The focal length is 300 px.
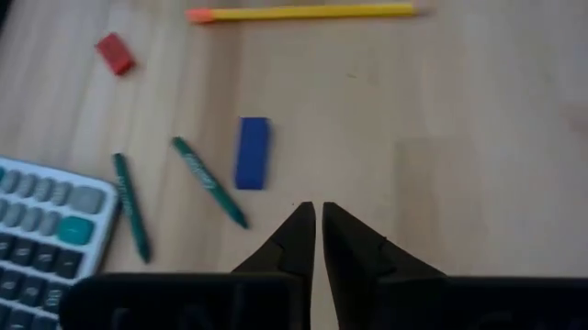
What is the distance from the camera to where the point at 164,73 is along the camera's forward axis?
24.3 cm

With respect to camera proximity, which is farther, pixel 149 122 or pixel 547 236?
pixel 149 122

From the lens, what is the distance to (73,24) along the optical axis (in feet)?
0.939

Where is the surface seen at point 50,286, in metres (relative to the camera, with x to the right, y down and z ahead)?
(-0.162, 0.079, 0.194)

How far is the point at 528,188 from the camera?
6.41 inches

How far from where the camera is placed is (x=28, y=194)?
0.212m

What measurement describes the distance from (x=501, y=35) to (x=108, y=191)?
0.934 ft

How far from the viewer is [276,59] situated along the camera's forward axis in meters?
0.223

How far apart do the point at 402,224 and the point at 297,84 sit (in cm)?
11.8

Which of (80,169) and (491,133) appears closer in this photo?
(491,133)

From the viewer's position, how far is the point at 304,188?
19.1 centimetres

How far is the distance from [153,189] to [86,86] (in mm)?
127

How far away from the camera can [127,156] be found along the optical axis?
0.229 metres

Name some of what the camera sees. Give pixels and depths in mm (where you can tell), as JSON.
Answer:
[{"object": "red eraser", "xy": [116, 53], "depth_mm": 254}, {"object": "blue eraser", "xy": [253, 152], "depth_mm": 199}, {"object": "yellow pencil", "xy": [303, 12]}]

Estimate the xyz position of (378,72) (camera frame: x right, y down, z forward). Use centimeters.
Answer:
(5.6, -6.4, 20.1)

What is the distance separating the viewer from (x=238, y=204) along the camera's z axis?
0.198 metres

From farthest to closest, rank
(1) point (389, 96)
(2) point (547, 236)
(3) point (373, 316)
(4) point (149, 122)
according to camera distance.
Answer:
1. (4) point (149, 122)
2. (1) point (389, 96)
3. (2) point (547, 236)
4. (3) point (373, 316)

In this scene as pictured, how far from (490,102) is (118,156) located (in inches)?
10.20
